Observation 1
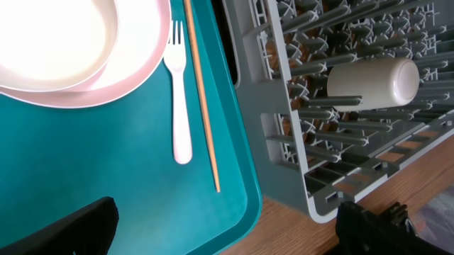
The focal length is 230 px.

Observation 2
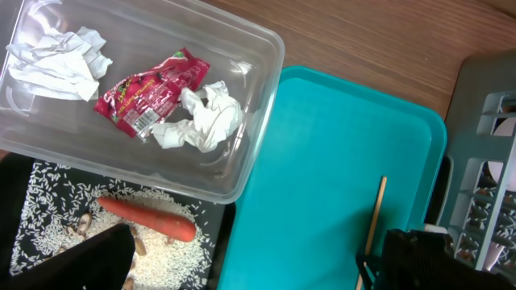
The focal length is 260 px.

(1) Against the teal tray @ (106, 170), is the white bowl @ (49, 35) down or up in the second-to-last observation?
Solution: Up
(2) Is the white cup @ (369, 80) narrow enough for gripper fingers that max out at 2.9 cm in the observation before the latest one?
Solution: No
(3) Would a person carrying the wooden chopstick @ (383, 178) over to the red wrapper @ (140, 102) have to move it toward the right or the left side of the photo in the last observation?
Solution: Left
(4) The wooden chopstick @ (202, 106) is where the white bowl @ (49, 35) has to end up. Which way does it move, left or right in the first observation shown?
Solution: Right
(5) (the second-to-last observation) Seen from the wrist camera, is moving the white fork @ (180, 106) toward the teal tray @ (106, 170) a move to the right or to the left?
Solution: Left
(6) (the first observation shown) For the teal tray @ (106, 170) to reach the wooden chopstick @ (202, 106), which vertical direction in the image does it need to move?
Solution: Up
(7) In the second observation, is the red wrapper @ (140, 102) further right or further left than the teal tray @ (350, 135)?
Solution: Left
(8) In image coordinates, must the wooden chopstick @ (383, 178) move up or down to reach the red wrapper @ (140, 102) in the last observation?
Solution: Up
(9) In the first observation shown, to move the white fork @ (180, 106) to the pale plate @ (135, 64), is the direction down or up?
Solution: Up
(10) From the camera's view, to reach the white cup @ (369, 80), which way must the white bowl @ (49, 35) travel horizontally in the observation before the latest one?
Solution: Right
